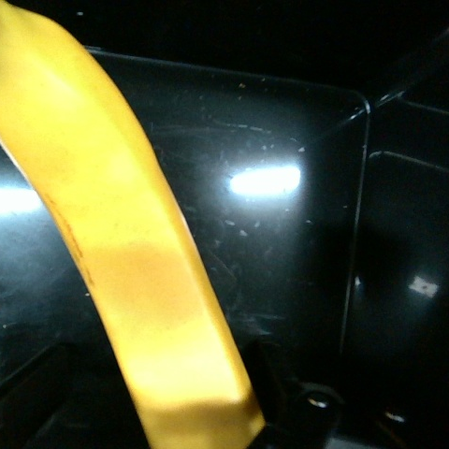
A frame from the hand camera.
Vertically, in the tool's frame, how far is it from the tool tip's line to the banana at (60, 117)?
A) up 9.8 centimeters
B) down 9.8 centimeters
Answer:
A)
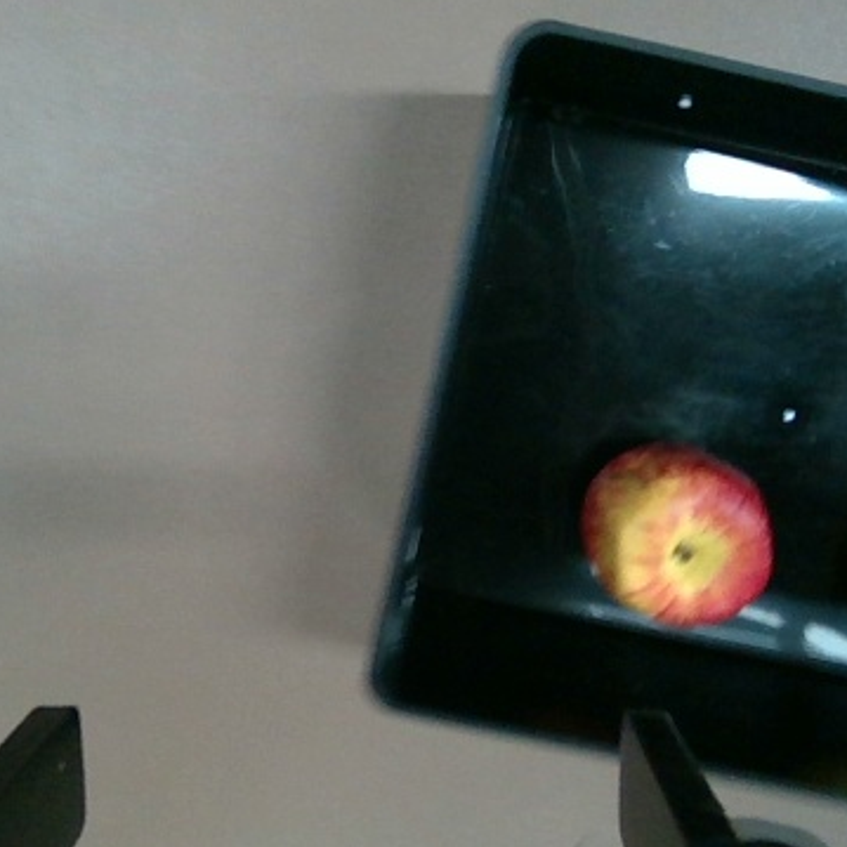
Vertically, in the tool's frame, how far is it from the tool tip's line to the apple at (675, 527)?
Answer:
Up 0.3 centimeters.
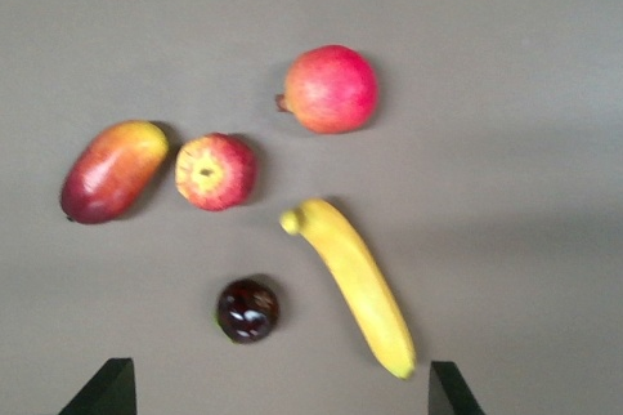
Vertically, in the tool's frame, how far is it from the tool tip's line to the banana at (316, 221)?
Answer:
Up 1.9 centimeters.
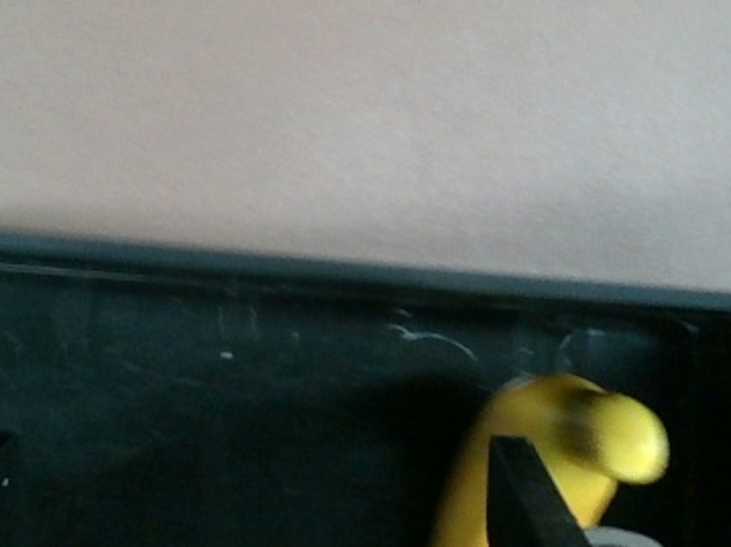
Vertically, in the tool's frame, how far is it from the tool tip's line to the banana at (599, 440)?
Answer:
Up 0.6 centimeters.
